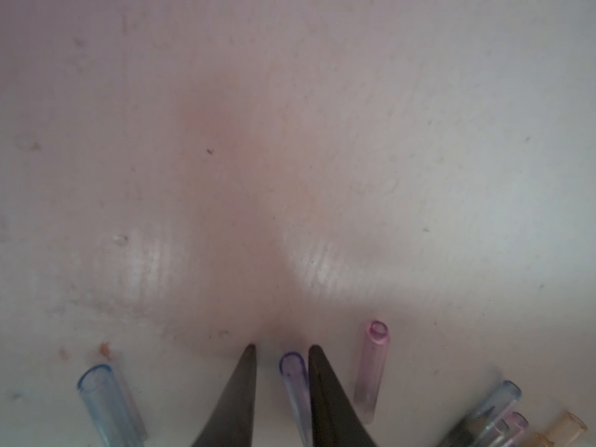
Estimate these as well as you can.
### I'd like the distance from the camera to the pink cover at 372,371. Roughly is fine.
Close to 11 centimeters.

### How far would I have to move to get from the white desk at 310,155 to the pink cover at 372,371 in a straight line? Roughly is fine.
About 10 centimeters apart.

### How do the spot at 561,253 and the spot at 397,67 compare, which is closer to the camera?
Looks like the spot at 397,67.

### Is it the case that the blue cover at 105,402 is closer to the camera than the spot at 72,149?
No

